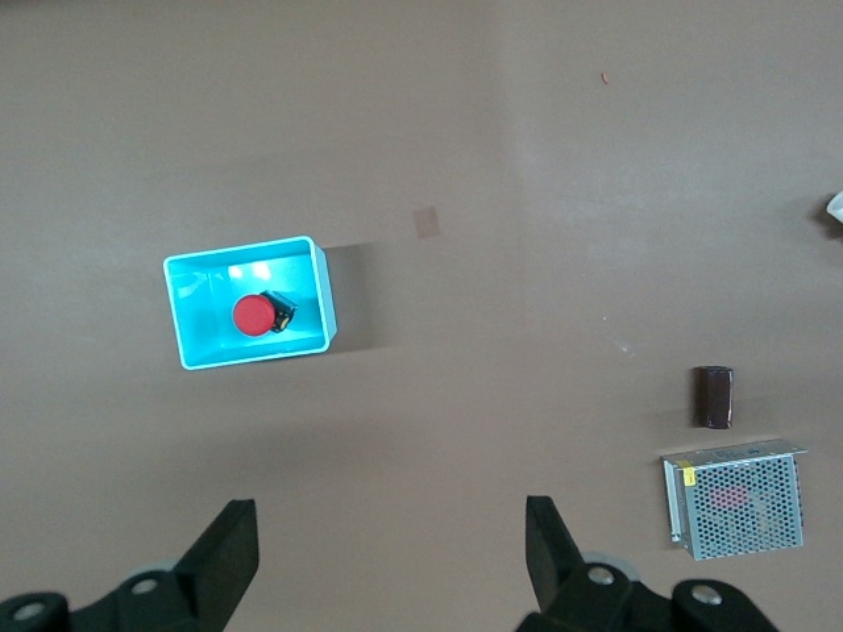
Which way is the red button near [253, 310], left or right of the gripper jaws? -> left
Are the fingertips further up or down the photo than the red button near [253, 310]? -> down
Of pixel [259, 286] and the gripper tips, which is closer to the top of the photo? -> pixel [259, 286]
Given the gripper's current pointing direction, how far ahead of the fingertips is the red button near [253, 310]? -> 31 centimetres
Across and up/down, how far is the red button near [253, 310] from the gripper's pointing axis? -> left: 15 centimetres and up: 5 centimetres
